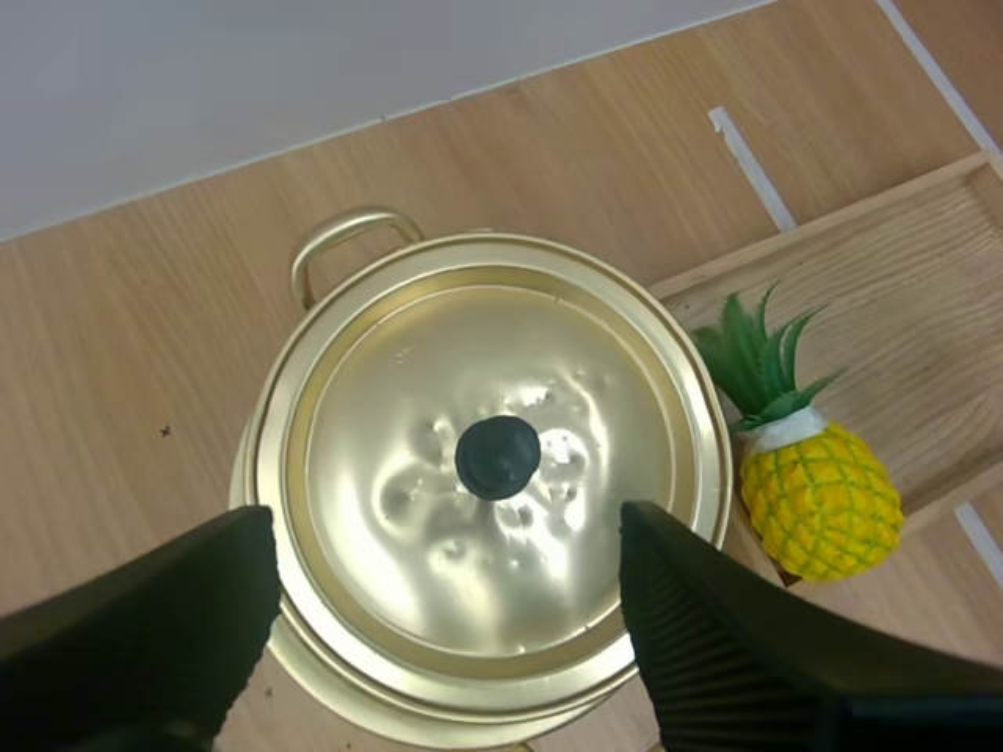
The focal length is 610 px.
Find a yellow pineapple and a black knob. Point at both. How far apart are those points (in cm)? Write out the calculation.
Yellow pineapple: pixel (823, 502), depth ≈ 24.3 cm
Black knob: pixel (499, 447), depth ≈ 19.2 cm
Offset in the image plane ≈ 13.2 cm
Depth offset = 24.3 − 19.2 = 5.1 cm
Total distance = √(offset in the image plane² + depth offset²) = √(13.2² + 5.1²) = 14.2 cm
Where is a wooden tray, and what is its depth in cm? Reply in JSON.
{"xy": [903, 265], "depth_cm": 34.4}
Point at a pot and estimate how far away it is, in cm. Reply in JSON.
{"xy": [464, 411], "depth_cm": 22.0}
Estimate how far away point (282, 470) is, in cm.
20.8
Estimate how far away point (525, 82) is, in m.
0.35
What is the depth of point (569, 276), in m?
0.23
